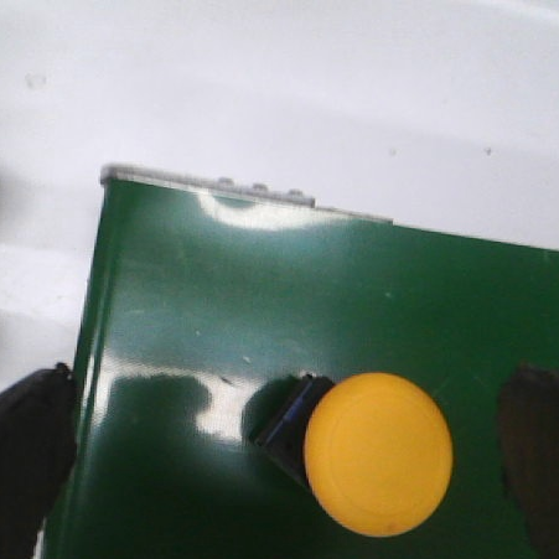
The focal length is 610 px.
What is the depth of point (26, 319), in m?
0.277
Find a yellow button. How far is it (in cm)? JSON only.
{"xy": [377, 453], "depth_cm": 15.7}
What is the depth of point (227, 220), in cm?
22.8
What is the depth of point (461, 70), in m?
0.341
